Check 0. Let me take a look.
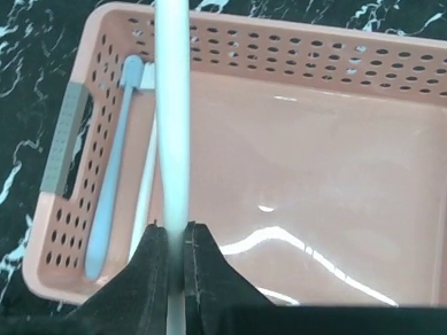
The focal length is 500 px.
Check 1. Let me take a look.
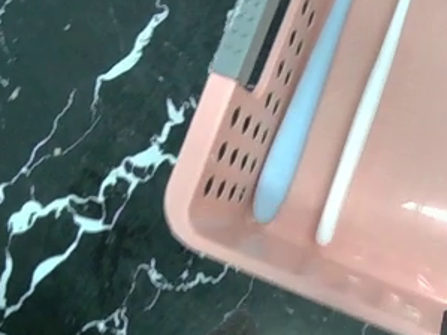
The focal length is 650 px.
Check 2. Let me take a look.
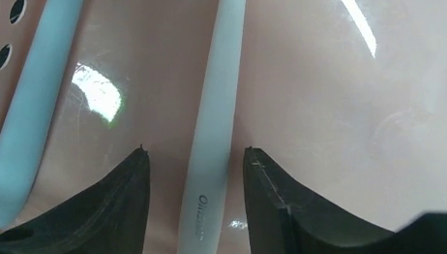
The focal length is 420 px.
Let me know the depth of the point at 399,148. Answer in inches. 6.1 inches
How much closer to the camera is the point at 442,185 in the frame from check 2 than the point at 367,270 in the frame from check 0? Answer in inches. 8.7 inches
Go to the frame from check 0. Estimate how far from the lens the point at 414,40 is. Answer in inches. 13.3 inches
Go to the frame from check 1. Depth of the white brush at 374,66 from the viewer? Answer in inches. 12.5 inches
